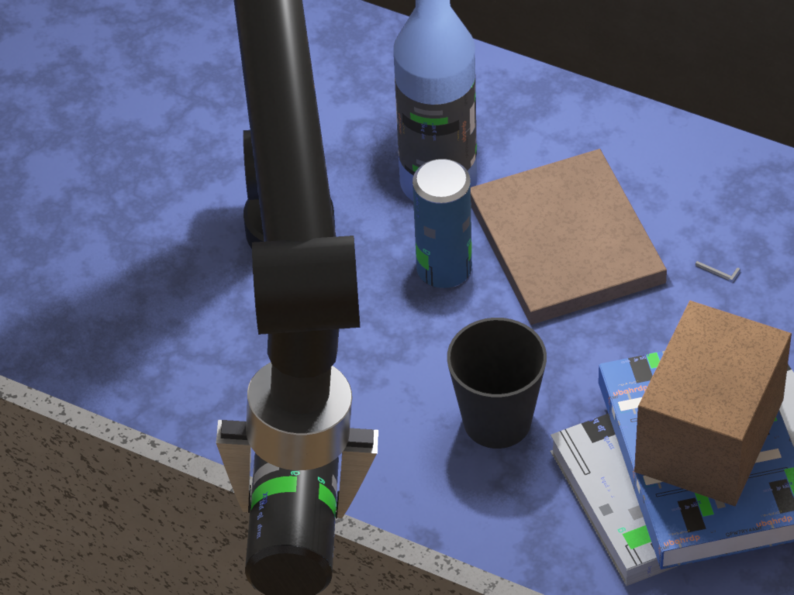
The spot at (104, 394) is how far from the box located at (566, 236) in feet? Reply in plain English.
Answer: 1.5 ft or so.
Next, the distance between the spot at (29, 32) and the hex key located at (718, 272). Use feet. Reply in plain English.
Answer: Estimated: 2.5 ft.
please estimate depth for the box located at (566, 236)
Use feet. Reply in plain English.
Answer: 8.9 ft or so.
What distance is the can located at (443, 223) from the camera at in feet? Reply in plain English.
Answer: Close to 8.6 ft.
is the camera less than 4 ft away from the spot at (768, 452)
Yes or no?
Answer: no
